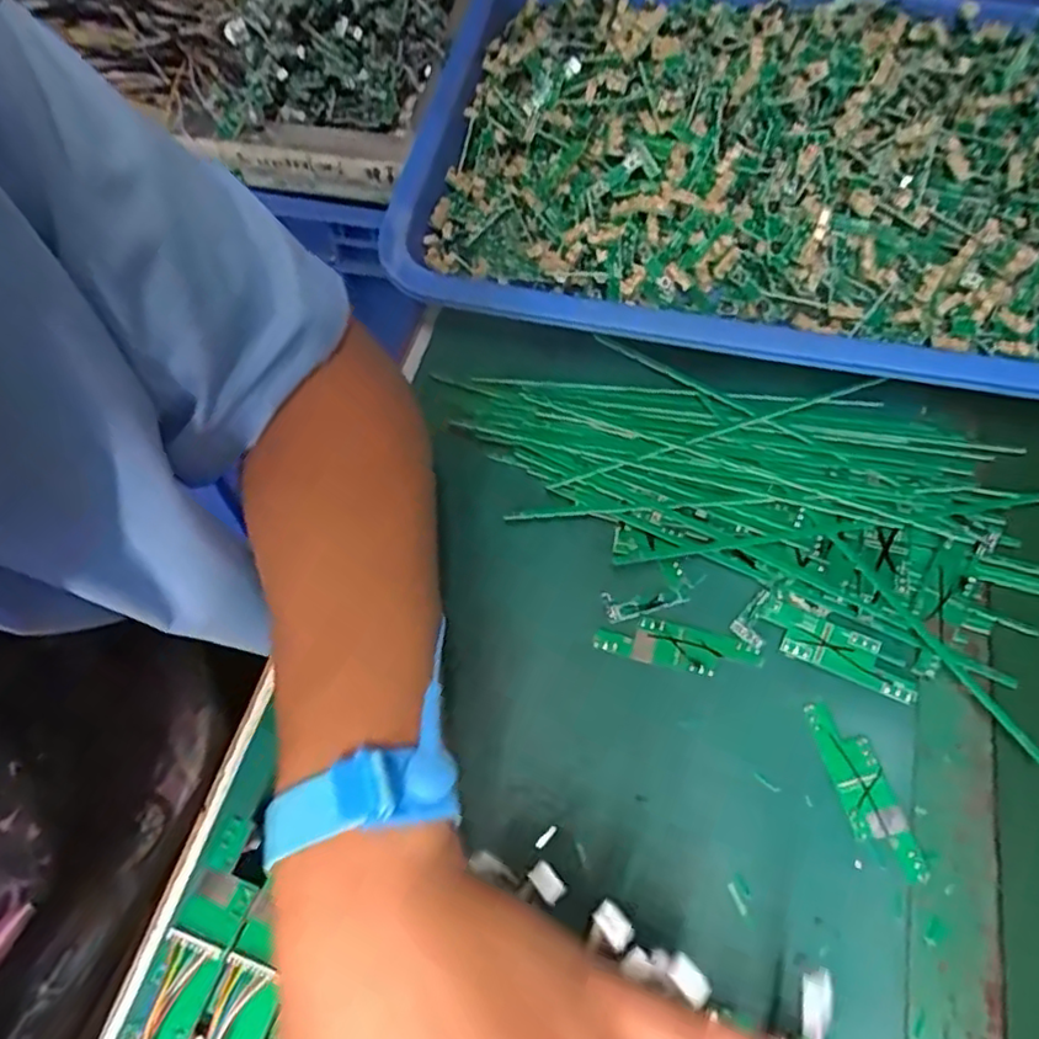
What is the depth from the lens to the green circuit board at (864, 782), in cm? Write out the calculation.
Edges: (829, 712), (907, 880)
True span across the view ≈ 8.4 cm
Apparent span = √((907 − 829)² + (880 − 712)²) = 185 px
Focal length ≈ 740 px
Distance = focal length × true span ÷ apparent span = 740 × 8.4 ÷ 185 = 33.6 cm
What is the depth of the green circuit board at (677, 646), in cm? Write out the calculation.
Edges: (598, 630), (758, 663)
True span across the view ≈ 8.3 cm
Apparent span = √((758 − 598)² + (663 − 630)²) = 163 px
Distance = focal length × true span ÷ apparent span = 740 × 8.3 ÷ 163 = 37.7 cm
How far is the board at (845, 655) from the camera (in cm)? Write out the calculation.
Edges: (754, 611), (917, 691)
True span across the view ≈ 9.0 cm
Apparent span = √((917 − 754)² + (691 − 611)²) = 182 px
Distance = focal length × true span ÷ apparent span = 740 × 9.0 ÷ 182 = 36.6 cm
